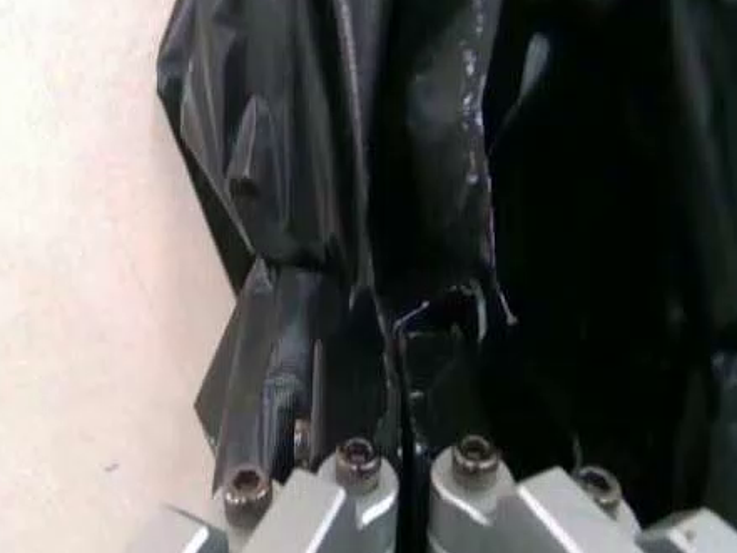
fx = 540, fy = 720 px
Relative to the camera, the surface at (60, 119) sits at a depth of 9 inches.
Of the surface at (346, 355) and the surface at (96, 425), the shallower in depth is the surface at (346, 355).
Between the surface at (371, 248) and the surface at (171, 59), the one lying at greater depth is the surface at (171, 59).
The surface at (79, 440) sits 12 inches from the camera.
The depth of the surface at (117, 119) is 9 inches.
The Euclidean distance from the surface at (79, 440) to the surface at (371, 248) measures 9 inches.
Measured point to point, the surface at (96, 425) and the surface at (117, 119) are 5 inches apart.
